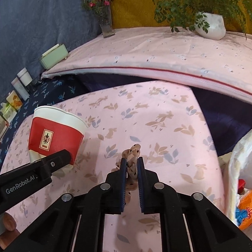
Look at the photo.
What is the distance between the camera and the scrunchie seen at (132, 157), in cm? around 12.8 cm
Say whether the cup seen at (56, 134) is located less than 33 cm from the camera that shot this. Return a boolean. true
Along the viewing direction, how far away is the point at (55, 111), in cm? around 15.2 cm
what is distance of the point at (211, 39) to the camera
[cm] around 36.8 cm
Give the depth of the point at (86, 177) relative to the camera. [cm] around 18.5 cm
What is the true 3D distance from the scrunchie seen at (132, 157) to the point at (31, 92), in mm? around 981 mm
